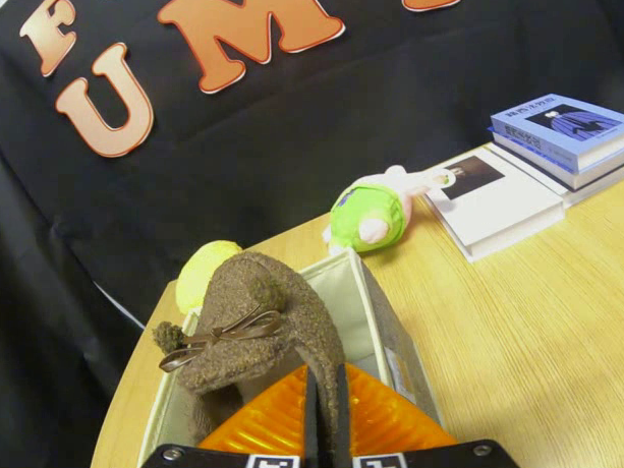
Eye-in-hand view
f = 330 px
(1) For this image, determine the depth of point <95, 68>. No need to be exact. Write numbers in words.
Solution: sixty-one centimetres
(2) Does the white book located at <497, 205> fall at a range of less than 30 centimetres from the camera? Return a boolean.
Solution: false
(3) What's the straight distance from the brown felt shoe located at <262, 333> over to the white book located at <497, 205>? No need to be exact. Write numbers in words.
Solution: forty-one centimetres
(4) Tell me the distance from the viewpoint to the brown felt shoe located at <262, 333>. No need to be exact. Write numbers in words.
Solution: fifteen centimetres
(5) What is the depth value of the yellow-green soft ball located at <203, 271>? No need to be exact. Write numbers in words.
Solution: fifty-seven centimetres
